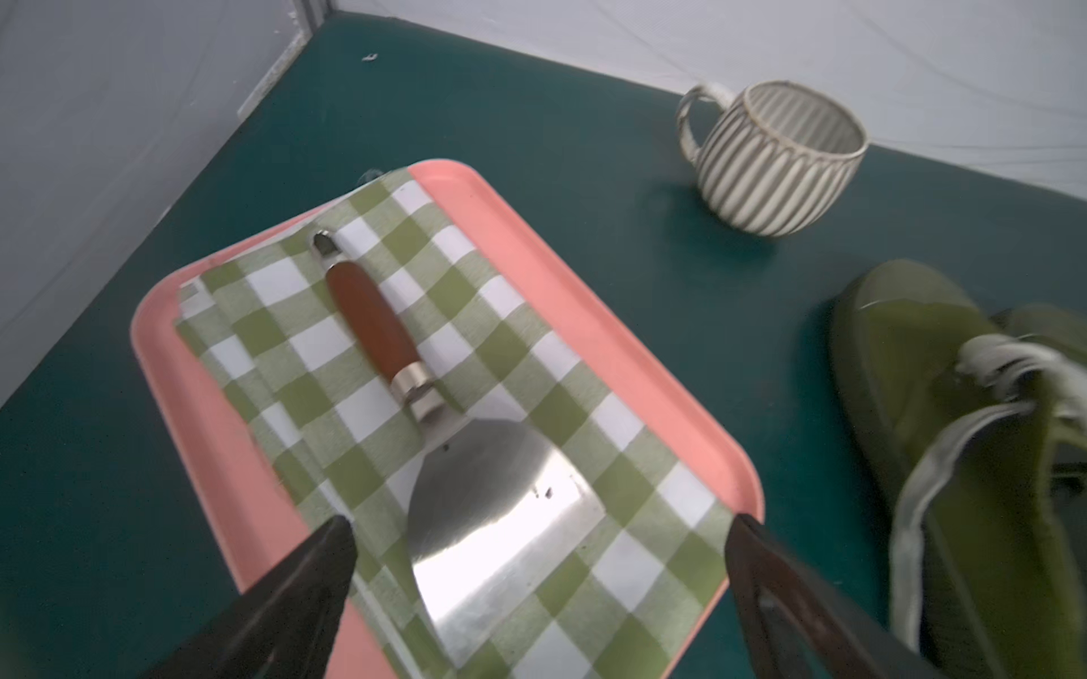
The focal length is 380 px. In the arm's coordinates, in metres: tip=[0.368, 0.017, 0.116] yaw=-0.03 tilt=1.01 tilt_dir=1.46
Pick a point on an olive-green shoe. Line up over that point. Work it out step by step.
Olive-green shoe: at (957, 397)
Going straight down, the gripper lands at: (515, 558)
Error right in the picture ≈ 0.236 m
Error up in the picture ≈ 0.069 m
Picture right, in the arm's axes = (cos(yaw), sin(yaw)) = (cos(-0.03), sin(-0.03)) = (1.000, -0.030)
Picture up, in the arm's axes = (-sin(yaw), cos(yaw)) = (0.030, 1.000)
Move = error right × picture right + error up × picture up = 0.236 × (1.000, -0.030) + 0.069 × (0.030, 1.000) = (0.238, 0.062) m
Goal = tip + move = (0.368, 0.017) + (0.238, 0.062) = (0.606, 0.079) m
Distance to move = √(0.238² + 0.062²) = 0.246 m
Lined up before the move (within 0.02 m)? 0.246 ≥ 0.02, so no
